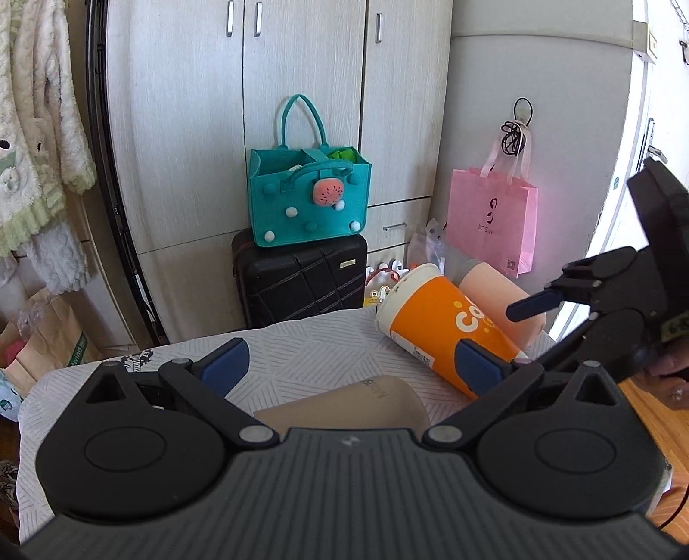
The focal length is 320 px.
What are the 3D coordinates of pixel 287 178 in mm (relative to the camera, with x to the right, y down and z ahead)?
(-131, -191, 674)

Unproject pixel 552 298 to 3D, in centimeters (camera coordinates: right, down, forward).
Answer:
(16.4, 2.6, 21.9)

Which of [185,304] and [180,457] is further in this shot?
[185,304]

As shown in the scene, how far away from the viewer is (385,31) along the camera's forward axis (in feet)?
2.528

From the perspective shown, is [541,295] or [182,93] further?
[182,93]

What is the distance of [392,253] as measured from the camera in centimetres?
126.0

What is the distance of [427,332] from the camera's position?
0.874 feet

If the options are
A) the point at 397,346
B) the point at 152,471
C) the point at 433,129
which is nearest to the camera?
the point at 152,471

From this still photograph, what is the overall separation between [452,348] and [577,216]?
682 millimetres

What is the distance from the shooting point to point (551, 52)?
0.587m

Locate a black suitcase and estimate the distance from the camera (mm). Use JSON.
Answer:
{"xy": [302, 280], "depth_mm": 806}

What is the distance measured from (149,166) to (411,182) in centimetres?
86.1

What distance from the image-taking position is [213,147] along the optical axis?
73.7 cm

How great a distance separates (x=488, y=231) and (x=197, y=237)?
843 mm

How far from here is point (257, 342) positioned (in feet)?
1.019

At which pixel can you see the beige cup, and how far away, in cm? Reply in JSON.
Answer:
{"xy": [345, 405], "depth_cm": 18.2}

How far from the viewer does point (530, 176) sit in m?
0.789

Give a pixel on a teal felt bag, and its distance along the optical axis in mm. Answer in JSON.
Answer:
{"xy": [308, 198], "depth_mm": 725}

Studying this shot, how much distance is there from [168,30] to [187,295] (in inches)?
29.99

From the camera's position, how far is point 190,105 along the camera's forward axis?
2.140 ft

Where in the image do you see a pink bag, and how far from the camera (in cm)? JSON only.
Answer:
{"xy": [491, 220], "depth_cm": 87.7}
